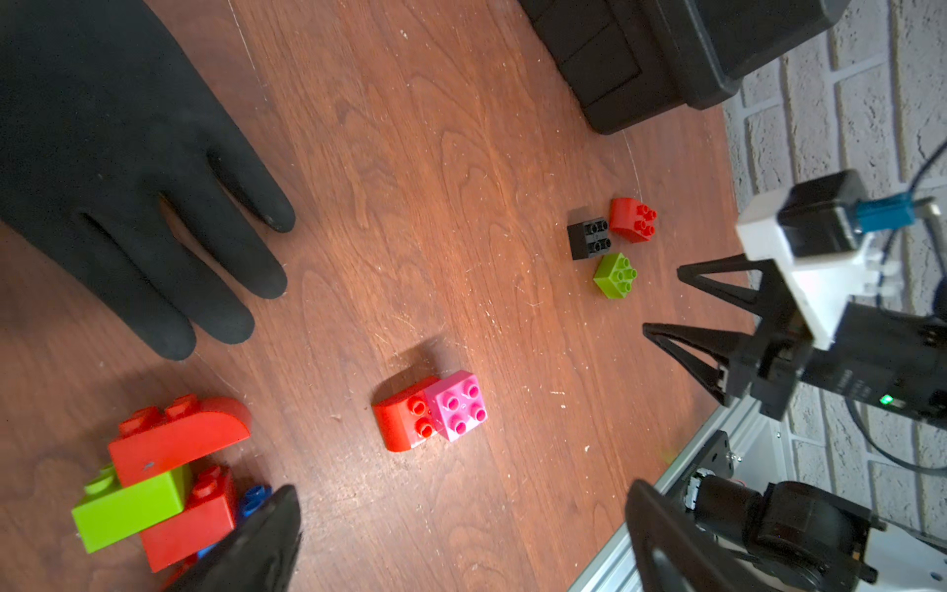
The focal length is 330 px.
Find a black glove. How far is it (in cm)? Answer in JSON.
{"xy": [120, 132], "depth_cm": 14.5}
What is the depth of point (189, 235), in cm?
17.7
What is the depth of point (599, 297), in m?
0.35
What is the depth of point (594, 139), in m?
0.35
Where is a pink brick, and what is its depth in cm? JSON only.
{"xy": [455, 397], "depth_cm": 21.4}
